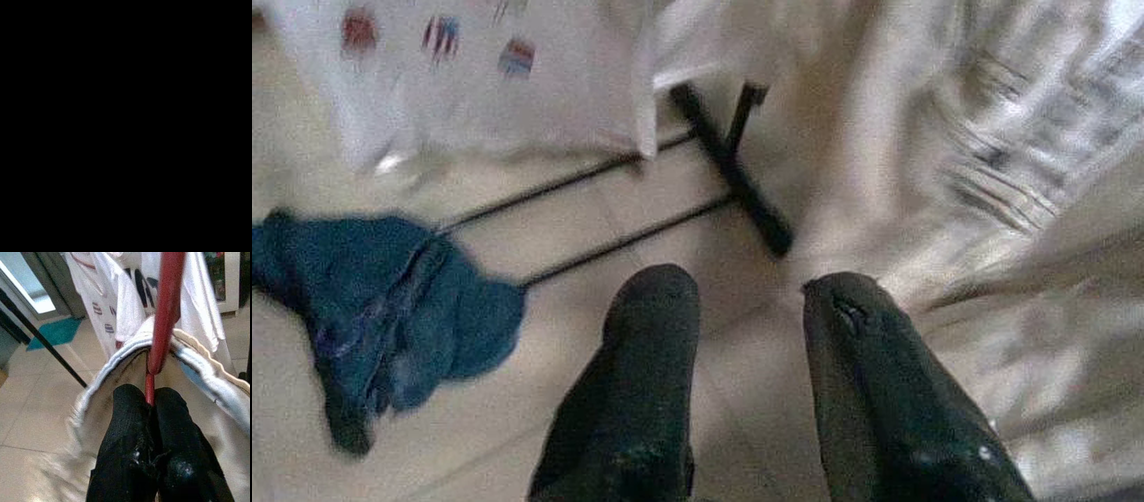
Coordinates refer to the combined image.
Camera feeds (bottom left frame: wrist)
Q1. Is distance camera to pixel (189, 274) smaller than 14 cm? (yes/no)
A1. No

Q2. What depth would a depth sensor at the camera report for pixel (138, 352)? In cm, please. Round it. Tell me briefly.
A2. Roughly 10 cm from the viewpoint.

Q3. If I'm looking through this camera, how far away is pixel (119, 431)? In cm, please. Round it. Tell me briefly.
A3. It's 7 cm away.

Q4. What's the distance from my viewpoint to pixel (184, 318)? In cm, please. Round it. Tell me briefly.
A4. About 40 cm.

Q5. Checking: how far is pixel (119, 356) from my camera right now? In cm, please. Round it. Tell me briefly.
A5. I'd estimate 10 cm.

